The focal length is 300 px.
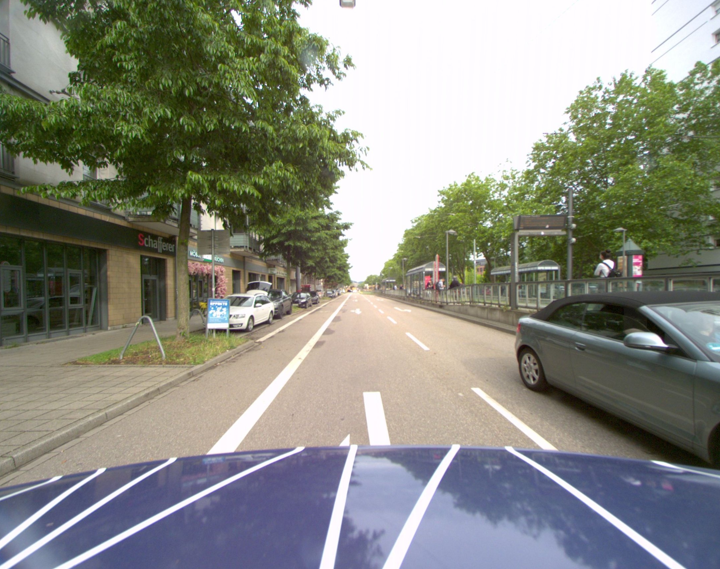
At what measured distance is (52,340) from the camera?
29.7 ft

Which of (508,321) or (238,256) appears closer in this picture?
(508,321)

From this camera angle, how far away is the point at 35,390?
4861 millimetres

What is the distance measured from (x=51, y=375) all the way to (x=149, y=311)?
10.3 m

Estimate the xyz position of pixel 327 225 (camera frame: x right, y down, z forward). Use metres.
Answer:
(-2.57, -4.48, 23.12)

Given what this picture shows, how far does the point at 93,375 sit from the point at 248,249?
651 inches

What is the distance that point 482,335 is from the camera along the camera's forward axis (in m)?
10.0

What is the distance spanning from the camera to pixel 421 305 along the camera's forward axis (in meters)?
24.4

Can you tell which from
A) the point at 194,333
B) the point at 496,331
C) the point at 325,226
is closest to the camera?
the point at 496,331

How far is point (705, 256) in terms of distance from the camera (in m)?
30.5

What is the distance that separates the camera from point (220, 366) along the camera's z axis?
6.82 metres

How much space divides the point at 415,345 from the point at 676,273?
3818 cm

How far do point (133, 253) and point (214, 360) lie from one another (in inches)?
329

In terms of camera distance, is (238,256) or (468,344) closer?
(468,344)

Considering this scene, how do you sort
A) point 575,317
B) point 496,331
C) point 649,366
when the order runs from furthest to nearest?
1. point 496,331
2. point 575,317
3. point 649,366

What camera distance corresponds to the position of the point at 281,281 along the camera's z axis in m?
37.7

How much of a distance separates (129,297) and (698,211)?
135 ft

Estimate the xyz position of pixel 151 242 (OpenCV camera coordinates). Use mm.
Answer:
(-9029, -1781, 12920)

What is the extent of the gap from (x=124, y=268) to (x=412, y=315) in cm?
1387

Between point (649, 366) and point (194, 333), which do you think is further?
point (194, 333)

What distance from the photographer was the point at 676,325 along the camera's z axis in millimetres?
2776

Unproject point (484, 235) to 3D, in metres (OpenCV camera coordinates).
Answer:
(16.20, -6.33, 40.34)

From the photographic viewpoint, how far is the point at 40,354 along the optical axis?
7.47 meters
